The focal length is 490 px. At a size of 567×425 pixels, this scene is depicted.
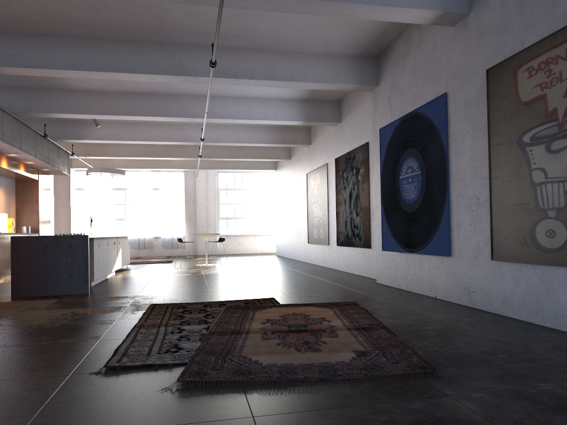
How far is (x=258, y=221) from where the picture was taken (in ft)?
74.5

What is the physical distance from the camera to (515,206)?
16.4 feet

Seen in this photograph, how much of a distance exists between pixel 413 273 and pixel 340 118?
17.3 ft

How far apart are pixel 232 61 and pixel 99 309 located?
173 inches

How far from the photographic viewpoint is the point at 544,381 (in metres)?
2.97

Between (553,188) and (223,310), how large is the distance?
146 inches

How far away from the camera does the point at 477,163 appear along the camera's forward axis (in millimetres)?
5672

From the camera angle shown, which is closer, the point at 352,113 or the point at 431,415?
the point at 431,415

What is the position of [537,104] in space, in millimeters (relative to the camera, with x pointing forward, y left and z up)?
(4667, -2217, 1132)

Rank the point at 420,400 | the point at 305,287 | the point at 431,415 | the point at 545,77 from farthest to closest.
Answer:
the point at 305,287 > the point at 545,77 > the point at 420,400 > the point at 431,415

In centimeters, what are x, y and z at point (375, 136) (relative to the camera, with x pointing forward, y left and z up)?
(874, -127, 154)

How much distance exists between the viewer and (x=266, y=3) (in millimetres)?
5415

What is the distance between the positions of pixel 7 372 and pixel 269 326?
2189 mm

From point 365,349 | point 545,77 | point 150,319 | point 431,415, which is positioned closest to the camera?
point 431,415

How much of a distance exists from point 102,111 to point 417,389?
373 inches

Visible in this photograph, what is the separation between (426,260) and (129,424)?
5216 millimetres

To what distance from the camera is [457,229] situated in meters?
6.13

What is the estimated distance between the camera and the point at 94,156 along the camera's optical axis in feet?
51.3

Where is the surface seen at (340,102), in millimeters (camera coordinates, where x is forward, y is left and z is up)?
(11462, -836, 2833)

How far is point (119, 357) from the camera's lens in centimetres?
365

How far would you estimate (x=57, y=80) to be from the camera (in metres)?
9.50

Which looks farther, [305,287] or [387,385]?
[305,287]
